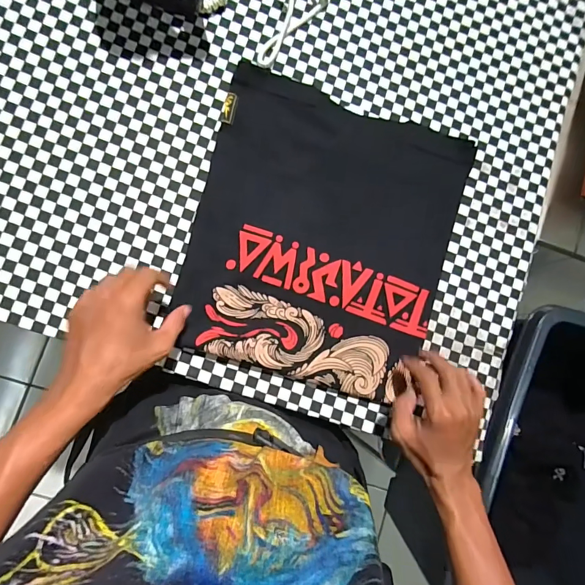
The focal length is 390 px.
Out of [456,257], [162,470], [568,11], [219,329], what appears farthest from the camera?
[568,11]

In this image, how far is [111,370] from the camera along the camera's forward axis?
1.140 feet

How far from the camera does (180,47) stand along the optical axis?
0.499 m

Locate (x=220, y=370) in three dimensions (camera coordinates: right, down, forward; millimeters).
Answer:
(-86, 93, 462)

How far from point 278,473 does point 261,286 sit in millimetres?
215

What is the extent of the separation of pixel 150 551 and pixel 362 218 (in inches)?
15.77

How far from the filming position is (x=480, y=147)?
53.5 cm

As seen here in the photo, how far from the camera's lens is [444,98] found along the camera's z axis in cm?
53.0

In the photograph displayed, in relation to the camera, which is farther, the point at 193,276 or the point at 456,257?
the point at 456,257

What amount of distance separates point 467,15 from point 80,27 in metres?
0.521

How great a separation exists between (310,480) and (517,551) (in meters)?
0.707

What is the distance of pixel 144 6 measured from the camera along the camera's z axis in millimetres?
494

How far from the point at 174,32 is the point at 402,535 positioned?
0.955m

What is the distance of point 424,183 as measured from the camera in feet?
1.631

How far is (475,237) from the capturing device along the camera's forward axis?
0.516m

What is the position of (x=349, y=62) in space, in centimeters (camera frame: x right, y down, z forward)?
(7.7, -31.1, 52.2)

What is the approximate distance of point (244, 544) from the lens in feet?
0.733

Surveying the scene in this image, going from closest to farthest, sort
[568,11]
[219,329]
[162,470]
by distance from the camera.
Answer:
[162,470] → [219,329] → [568,11]

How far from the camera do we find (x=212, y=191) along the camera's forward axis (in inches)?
18.53

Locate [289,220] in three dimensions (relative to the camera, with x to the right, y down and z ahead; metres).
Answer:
(-0.004, -0.089, 0.477)

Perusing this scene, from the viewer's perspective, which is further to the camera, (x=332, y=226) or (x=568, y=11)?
(x=568, y=11)

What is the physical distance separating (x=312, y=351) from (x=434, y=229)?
0.224m

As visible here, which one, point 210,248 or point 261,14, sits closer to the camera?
point 210,248
